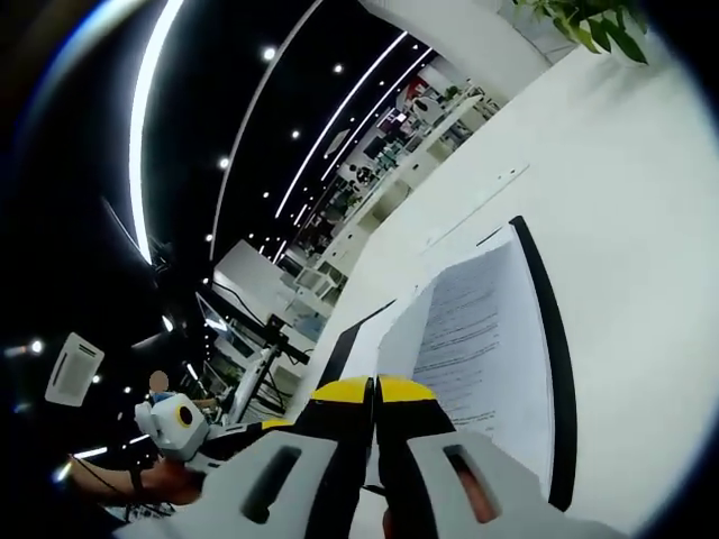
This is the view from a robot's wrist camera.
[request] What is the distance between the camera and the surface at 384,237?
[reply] The camera is 90.0 centimetres from the surface at 384,237.
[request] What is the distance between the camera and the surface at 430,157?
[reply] The camera is 200.9 centimetres from the surface at 430,157.
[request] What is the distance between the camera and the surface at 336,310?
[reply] The camera is 80.3 centimetres from the surface at 336,310.
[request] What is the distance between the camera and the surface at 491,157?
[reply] The camera is 46.9 centimetres from the surface at 491,157.
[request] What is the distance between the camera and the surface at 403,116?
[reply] The camera is 416.0 centimetres from the surface at 403,116.
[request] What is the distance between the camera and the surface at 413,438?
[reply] The camera is 5.8 centimetres from the surface at 413,438.
